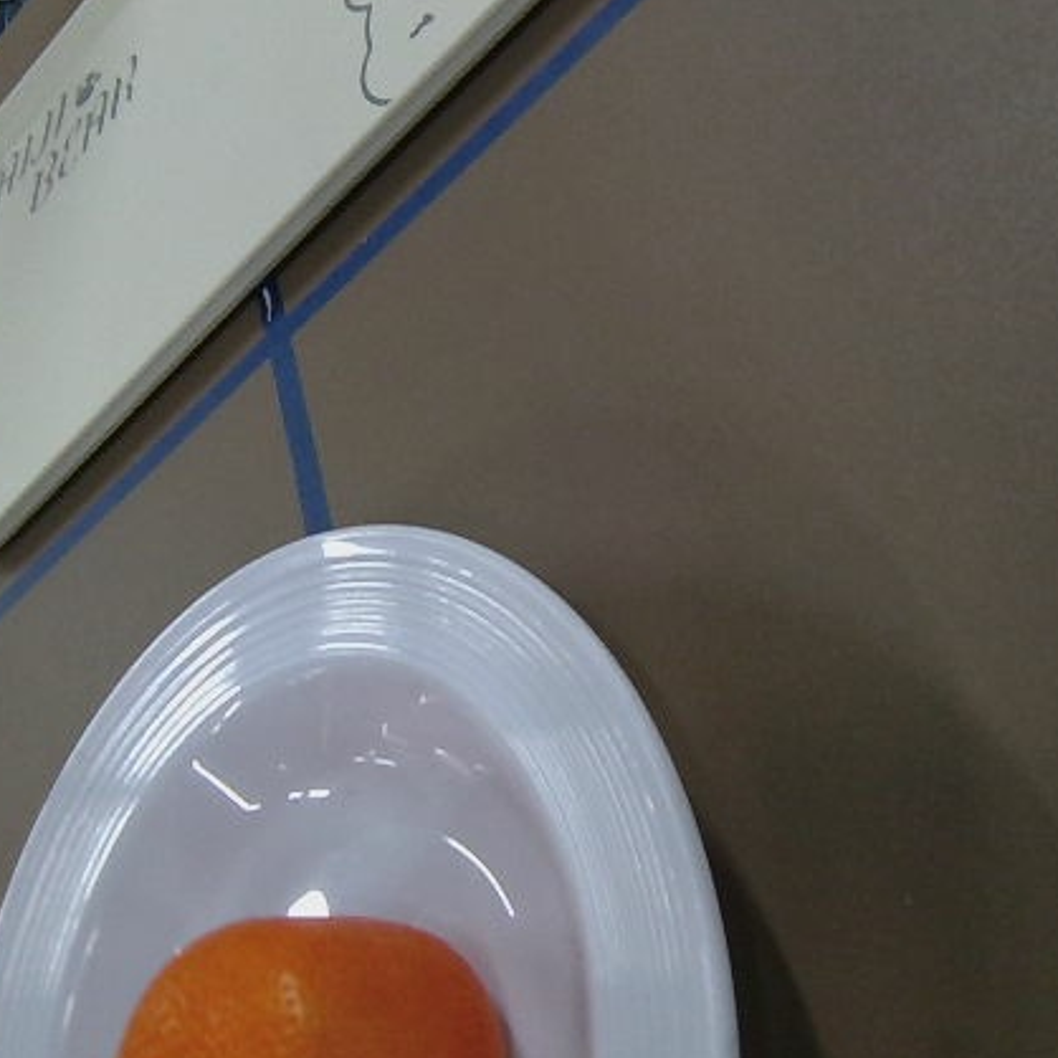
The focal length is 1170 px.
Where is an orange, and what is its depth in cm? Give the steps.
Position in the image: (287, 1011)
Endpoints: (135, 1014), (497, 1014)
Span in pixels = 497 - 135 = 362 px
Actual span ≈ 6.7 cm
Distance = focal length × actual span / span in pixels = 1170 × 6.7 / 362 = 21.7 cm
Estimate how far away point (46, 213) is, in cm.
52.7
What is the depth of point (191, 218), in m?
0.439
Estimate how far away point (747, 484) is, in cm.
24.9
